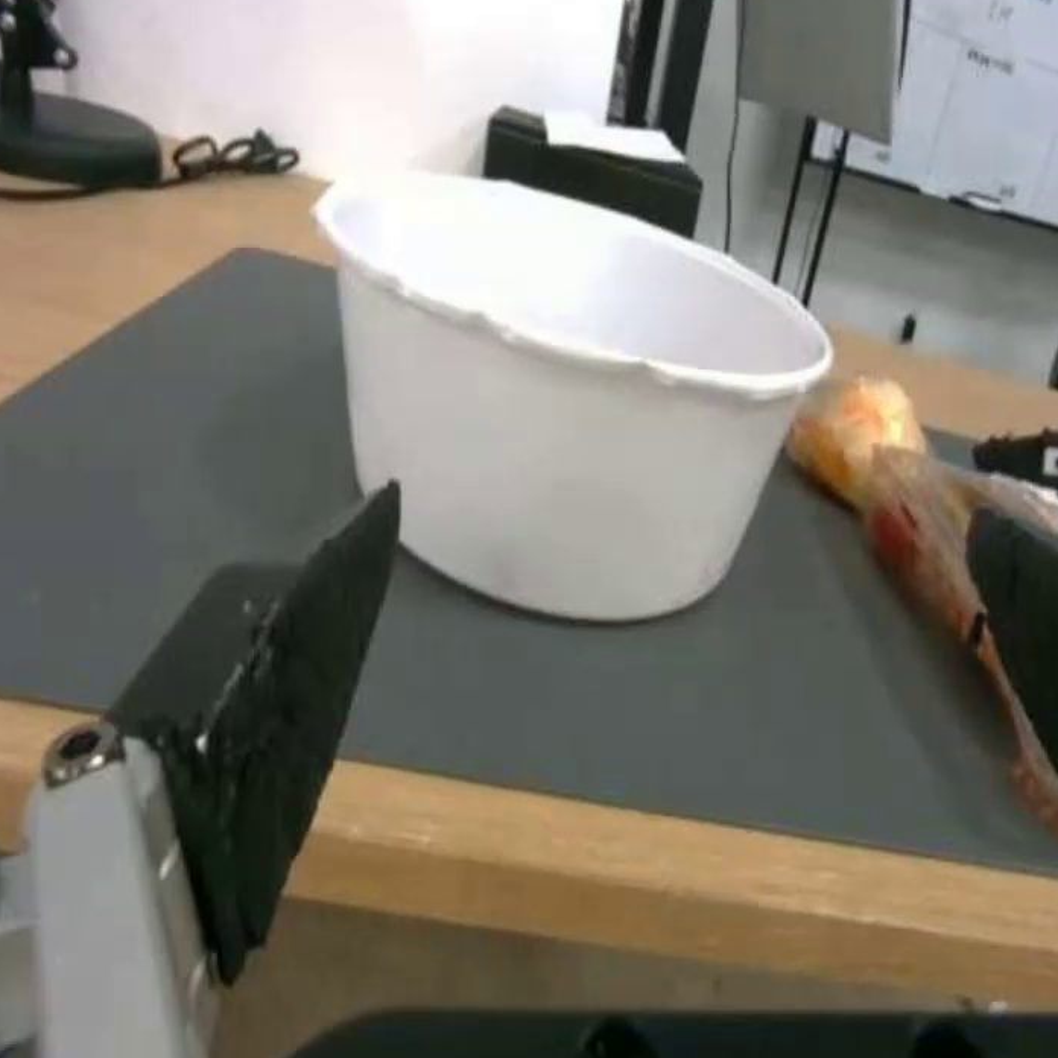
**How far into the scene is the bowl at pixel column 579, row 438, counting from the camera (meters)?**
0.267 m

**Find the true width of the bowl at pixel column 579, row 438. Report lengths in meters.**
0.181 m

